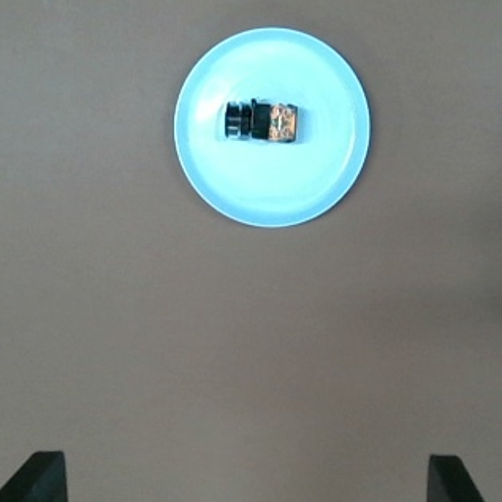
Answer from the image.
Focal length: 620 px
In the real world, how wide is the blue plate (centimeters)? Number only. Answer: 18.4
